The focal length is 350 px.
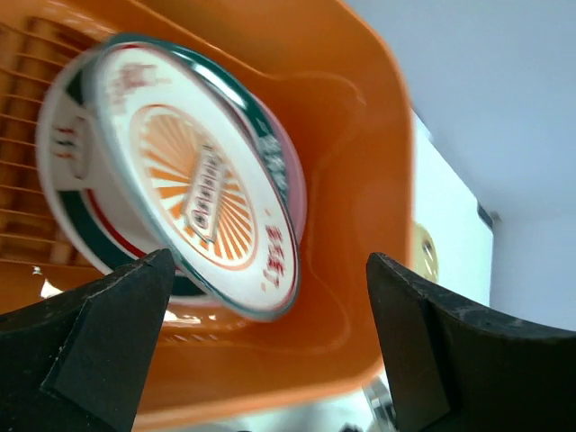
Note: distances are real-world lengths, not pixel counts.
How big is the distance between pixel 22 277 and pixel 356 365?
0.240 metres

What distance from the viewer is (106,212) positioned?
0.700 feet

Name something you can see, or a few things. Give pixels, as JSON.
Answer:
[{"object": "sunburst plate", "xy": [193, 180]}]

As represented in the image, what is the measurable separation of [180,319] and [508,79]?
616mm

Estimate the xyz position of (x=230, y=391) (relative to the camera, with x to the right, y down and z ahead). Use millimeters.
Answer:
(-28, 95, 193)

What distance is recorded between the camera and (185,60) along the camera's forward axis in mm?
246

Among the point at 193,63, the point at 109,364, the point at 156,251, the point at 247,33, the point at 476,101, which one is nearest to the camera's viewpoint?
the point at 109,364

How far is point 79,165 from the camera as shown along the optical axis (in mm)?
208

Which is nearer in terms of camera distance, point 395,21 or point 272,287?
point 272,287

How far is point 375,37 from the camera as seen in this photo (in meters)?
0.285

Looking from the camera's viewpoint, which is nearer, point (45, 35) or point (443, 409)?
point (443, 409)

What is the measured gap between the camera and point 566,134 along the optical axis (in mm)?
638

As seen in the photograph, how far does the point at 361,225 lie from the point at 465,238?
570mm

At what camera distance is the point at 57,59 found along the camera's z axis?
26.1 cm

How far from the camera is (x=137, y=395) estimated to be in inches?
4.52

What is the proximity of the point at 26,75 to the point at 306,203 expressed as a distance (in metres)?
0.243

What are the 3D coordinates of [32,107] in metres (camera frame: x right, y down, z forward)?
(-0.177, -0.080, 0.249)

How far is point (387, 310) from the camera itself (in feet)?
0.394
